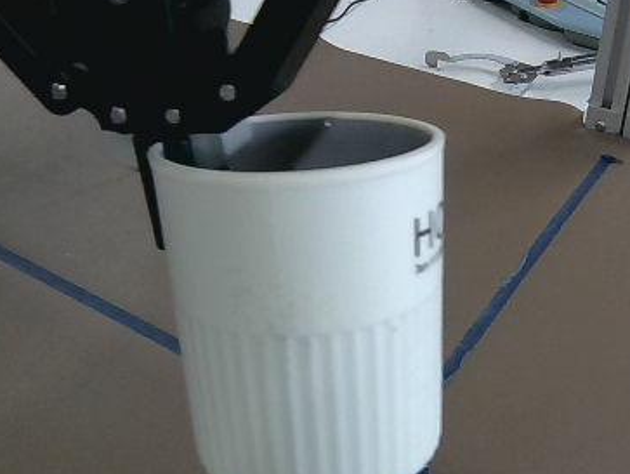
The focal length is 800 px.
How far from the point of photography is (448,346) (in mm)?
486

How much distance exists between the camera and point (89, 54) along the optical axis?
24.3 cm

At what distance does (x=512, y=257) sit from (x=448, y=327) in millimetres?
84

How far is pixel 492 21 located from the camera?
1106 mm

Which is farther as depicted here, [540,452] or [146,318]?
[146,318]

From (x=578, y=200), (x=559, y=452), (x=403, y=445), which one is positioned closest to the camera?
(x=403, y=445)

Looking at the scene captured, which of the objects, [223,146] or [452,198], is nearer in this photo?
[223,146]

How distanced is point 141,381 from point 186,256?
0.961ft

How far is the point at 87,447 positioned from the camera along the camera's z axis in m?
0.447

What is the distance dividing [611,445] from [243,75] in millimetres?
311

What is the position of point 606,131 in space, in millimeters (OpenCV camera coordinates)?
(244, -89, 656)

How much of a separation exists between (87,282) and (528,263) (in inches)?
11.85

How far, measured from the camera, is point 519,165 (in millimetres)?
637

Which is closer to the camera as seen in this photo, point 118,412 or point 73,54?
point 73,54

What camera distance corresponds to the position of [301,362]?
7.99 inches

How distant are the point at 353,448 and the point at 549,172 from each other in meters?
0.462

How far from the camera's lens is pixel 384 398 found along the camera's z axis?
210 mm

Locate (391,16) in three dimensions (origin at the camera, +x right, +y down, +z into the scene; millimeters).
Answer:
(109, -315, 1142)

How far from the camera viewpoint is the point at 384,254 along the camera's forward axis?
19.7cm

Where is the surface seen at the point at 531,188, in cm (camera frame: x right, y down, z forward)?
(16.8, -3.8, 61.2)

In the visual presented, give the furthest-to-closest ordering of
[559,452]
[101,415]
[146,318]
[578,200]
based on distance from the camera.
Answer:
[578,200], [146,318], [101,415], [559,452]

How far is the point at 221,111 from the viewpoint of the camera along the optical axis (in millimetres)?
228

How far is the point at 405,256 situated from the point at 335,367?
0.033m
